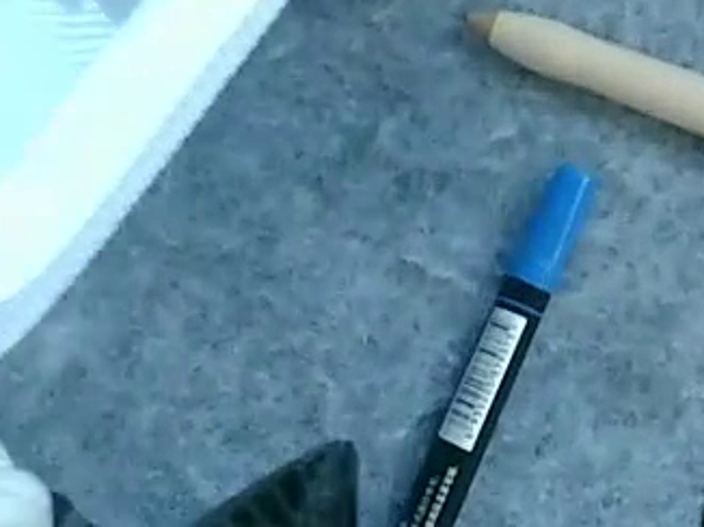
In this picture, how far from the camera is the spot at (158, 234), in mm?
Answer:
203 mm.
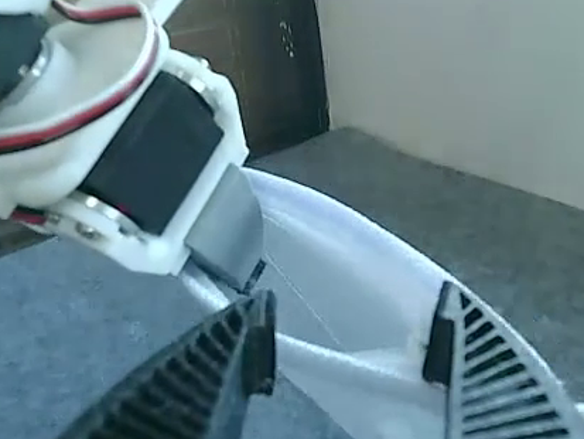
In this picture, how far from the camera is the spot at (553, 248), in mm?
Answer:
509 mm.
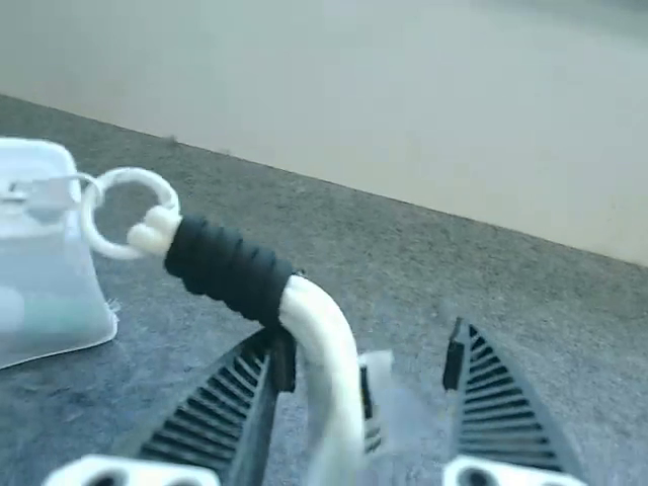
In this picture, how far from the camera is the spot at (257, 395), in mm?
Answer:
99 mm.
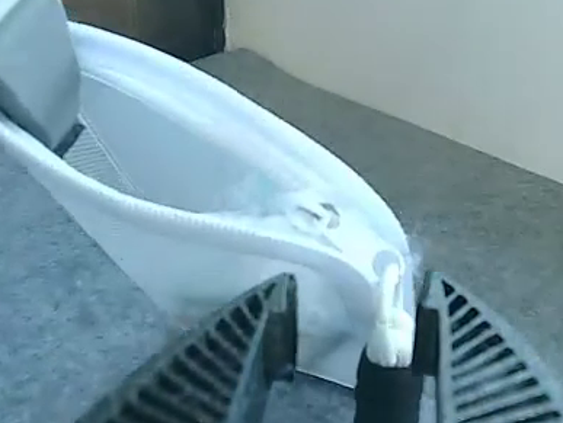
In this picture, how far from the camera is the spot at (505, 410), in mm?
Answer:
90 mm.
